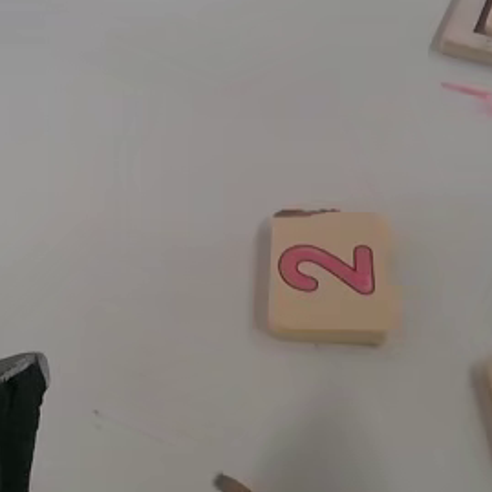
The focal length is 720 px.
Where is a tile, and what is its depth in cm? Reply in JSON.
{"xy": [330, 286], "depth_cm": 15.7}
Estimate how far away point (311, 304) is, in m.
0.15
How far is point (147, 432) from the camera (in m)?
0.14
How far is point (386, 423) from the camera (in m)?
0.14
